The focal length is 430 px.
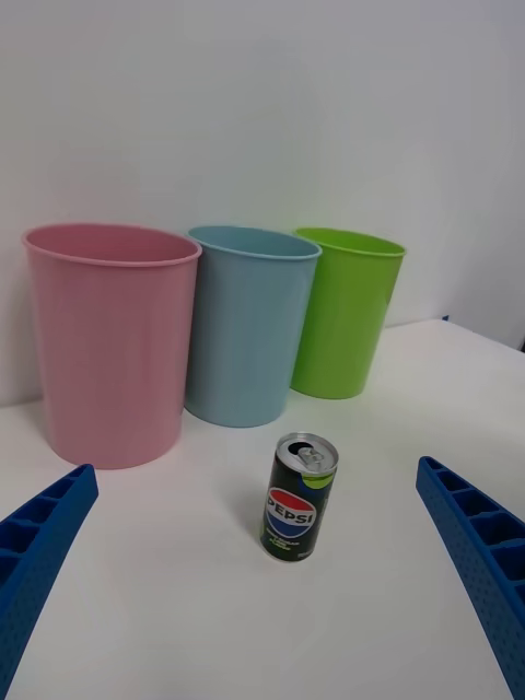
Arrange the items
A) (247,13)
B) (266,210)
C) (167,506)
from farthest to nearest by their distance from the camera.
1. (266,210)
2. (247,13)
3. (167,506)

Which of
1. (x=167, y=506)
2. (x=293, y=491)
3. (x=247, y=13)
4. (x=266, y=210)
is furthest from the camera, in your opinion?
(x=266, y=210)

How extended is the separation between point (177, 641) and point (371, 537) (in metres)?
0.199

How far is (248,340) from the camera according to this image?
0.490m

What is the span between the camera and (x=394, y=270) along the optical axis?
57.4 centimetres

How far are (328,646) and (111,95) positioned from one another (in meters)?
0.538

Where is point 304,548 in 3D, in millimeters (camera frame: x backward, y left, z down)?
(-369, -38, 169)

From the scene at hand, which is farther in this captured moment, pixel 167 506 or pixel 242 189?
pixel 242 189

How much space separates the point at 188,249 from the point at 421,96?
1.654 feet

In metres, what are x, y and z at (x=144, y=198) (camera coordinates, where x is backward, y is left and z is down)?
(-0.510, 0.138, -0.183)

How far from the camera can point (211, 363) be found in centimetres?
51.0

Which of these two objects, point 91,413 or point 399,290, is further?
point 399,290

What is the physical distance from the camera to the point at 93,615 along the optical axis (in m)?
0.310

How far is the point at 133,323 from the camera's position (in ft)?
1.255

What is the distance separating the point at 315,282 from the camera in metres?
0.571

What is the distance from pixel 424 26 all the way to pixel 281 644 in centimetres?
80.0

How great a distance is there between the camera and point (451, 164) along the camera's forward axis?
80.3 centimetres

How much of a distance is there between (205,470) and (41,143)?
375 millimetres

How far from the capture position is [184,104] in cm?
48.7

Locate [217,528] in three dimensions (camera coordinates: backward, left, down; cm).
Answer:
(-39.7, 4.1, 16.4)

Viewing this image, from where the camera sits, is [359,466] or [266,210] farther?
[266,210]

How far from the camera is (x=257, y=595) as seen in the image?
34.0 cm

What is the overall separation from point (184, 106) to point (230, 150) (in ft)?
0.255
